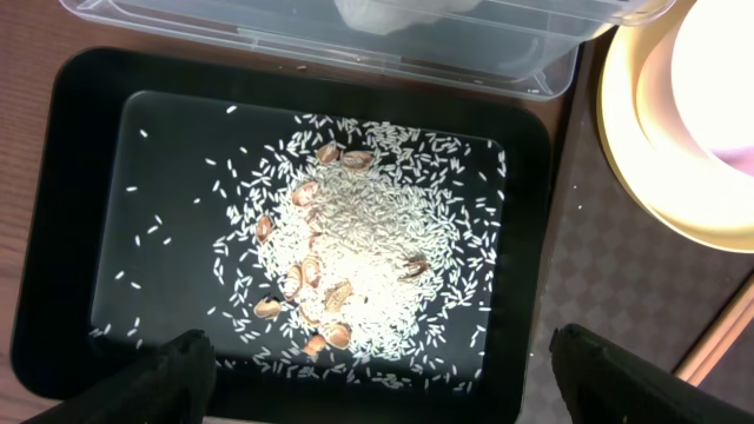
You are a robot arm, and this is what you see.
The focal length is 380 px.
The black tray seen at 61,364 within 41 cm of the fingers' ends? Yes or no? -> yes
